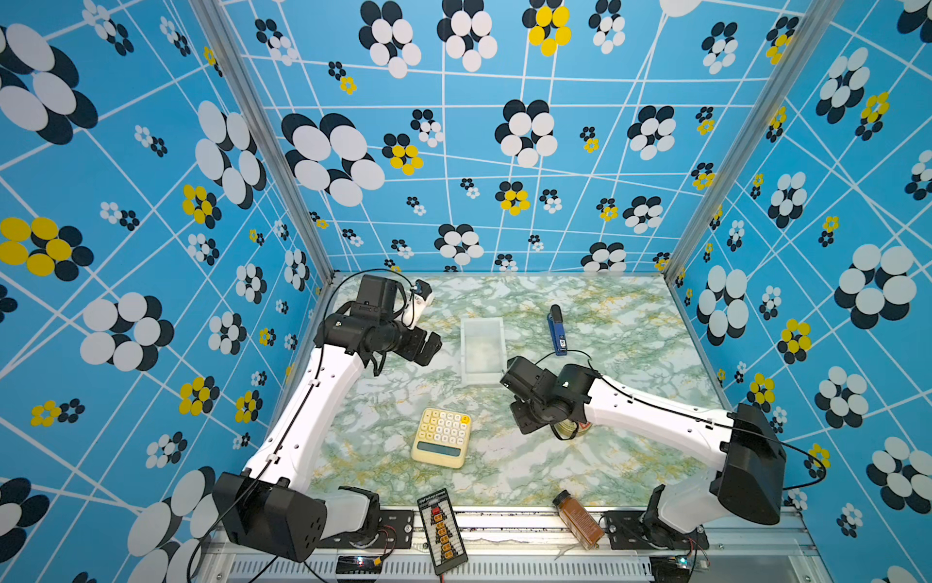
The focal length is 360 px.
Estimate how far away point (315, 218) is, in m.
1.092
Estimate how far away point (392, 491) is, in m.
0.805
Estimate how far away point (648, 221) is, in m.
1.102
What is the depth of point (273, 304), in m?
0.962
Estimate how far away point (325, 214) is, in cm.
108.5
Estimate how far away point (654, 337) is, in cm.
105.9
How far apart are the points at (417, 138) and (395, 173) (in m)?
0.118
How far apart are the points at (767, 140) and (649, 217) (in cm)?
31.7
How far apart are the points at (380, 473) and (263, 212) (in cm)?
70.6
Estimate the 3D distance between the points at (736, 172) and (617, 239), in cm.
34.7
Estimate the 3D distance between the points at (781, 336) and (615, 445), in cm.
44.8
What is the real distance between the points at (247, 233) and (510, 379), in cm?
71.5
